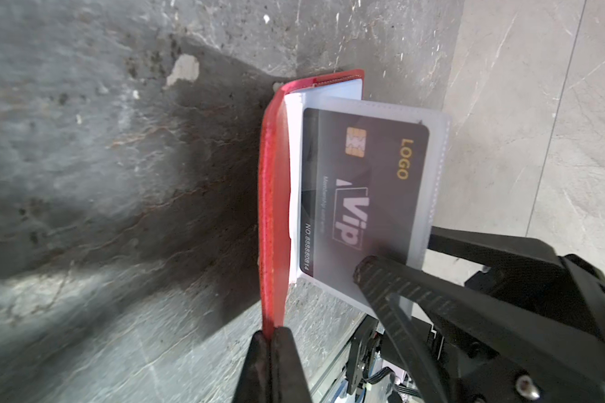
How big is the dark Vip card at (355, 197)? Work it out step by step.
Actual span ≈ 8.0 cm
Edge pixels: (342, 291), (367, 116)
Span in pixels = √((367 - 342)² + (291 - 116)²) = 177 px
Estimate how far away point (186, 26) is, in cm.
9.2
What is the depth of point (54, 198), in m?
0.072
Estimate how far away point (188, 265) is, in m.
0.111
